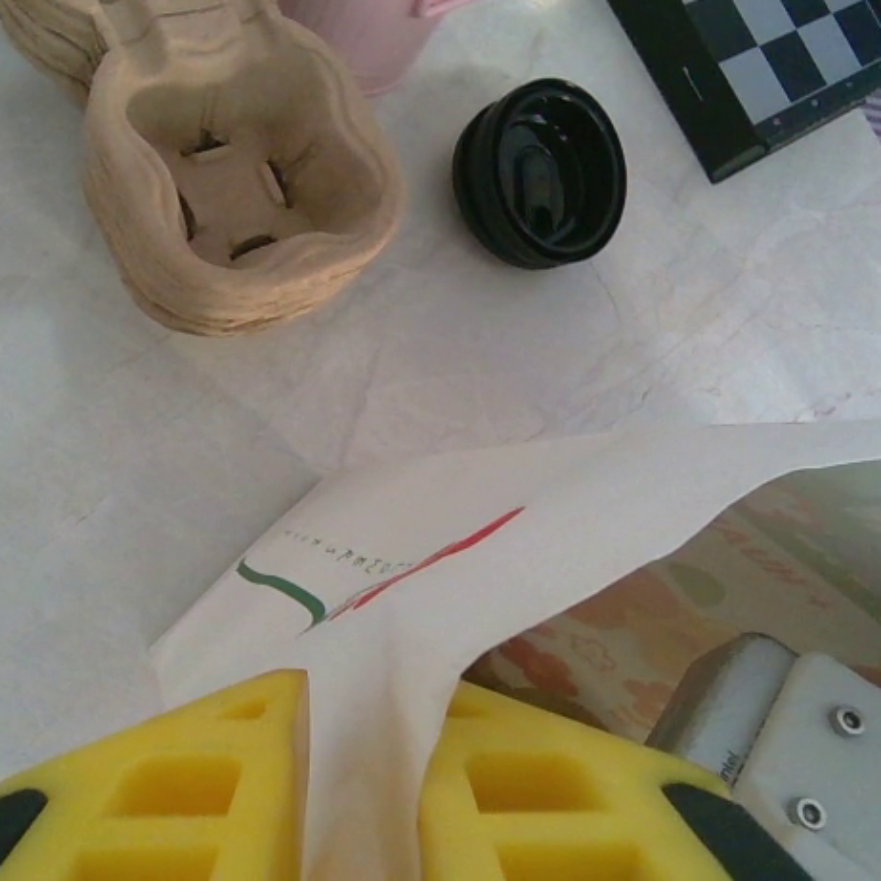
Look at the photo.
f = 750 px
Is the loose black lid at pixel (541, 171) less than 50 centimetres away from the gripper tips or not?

yep

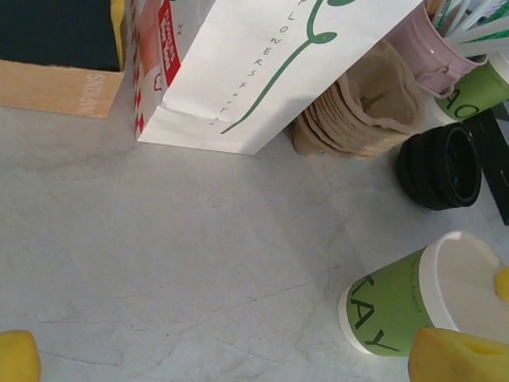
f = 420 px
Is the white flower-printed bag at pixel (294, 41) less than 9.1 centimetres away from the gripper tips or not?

nope

